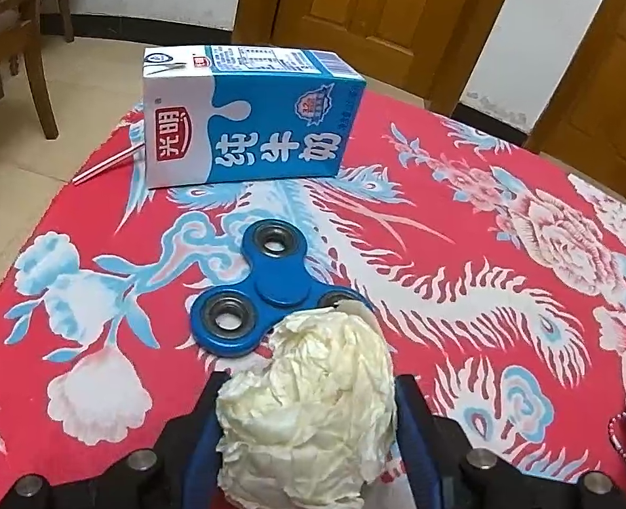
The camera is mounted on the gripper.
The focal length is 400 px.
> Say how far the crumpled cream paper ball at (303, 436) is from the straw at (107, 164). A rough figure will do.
18 cm
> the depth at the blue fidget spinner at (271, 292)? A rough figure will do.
16 cm
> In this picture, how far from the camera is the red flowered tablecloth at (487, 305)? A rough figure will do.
19 cm
